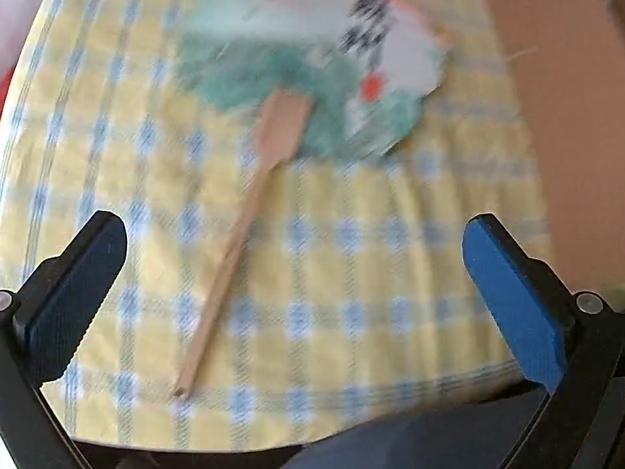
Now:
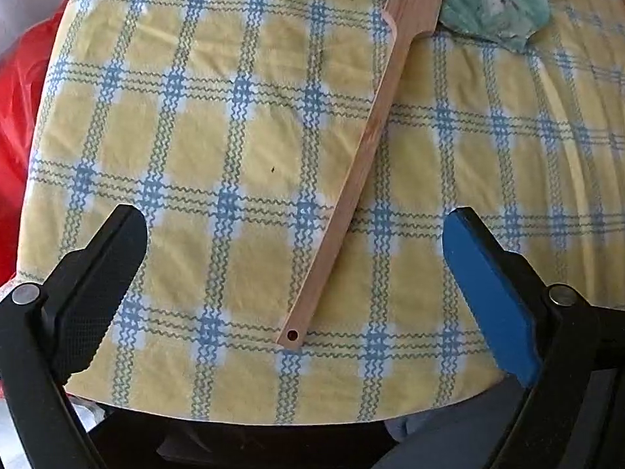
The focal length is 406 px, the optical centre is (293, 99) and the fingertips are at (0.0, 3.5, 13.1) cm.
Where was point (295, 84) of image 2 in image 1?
[177, 208]
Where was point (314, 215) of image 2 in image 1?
[192, 309]
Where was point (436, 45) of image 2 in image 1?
[297, 167]
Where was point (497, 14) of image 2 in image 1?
[359, 131]
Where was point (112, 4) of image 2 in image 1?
[35, 130]
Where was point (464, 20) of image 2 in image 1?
[324, 143]
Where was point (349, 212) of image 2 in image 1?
[215, 308]
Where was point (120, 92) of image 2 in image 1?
[47, 210]
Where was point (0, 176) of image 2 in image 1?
out of view
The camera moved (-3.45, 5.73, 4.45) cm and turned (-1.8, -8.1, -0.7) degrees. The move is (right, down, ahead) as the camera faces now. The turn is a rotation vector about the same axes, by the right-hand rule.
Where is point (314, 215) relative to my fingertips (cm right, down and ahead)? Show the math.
Match in image 1: (192, 309)
Lens distortion: too large to triangulate
Depth by eye ≈ 14.6 cm
Right of the camera = (x − centre x) × depth / focal length = (314 − 293) × 14.6 / 406 = 0.8 cm
Down from the camera = (y − centre y) × depth / focal length = (215 − 99) × 14.6 / 406 = 4.2 cm
Offset = (right, down, depth) − fingertips = (0.8, 4.2, 14.6) − (0.0, 3.5, 13.1) = (0.8, 0.7, 1.5) cm
Between the fingers? maybe
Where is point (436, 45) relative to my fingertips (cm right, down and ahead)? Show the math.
Match in image 1: (297, 167)
Lens distortion: small
Without the rotation = (297, 167) rotated by (1.8, 8.1, 0.7) degrees = (354, 155)
Disparity in y = 155 − 45 = 110 px
Pixels from centre = 155 − 99 = 56 px
Depth = (focal length × move down − pixels from centre × move ahead) / disparity = (406 × 5.73 − 56 × 4.45) / 110 = (2326.38 − 249.2) / 110 = 2077.18 / 110 = 18.9 cm
Right of the camera ≈ 7.0 cm
Down from the camera ≈ -2.7 cm
Offset = (right, down, depth) − fingertips = (7.0, -2.7, 18.9) − (0.0, 3.5, 13.1) = (7.0, -6.2, 5.8) cm
Between the fingers? no
